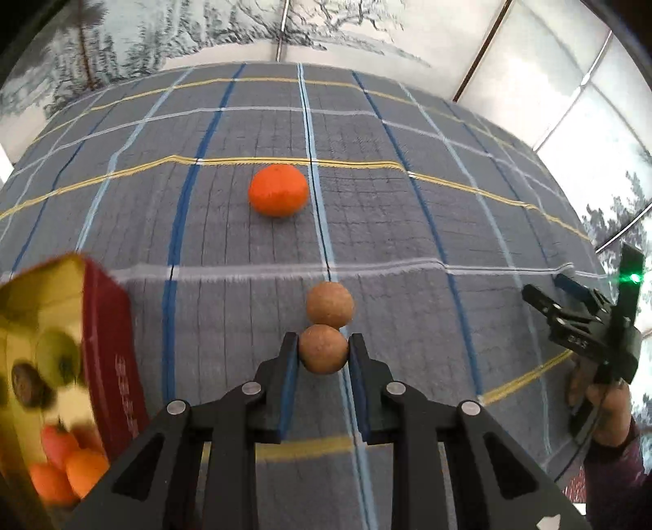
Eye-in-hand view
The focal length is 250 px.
Query: How far should the jaws open to grab the orange (m)?
Result: Roughly 0.041 m
Query: Tell me the distance from the camera to the orange. Use m.
Result: Roughly 0.150 m
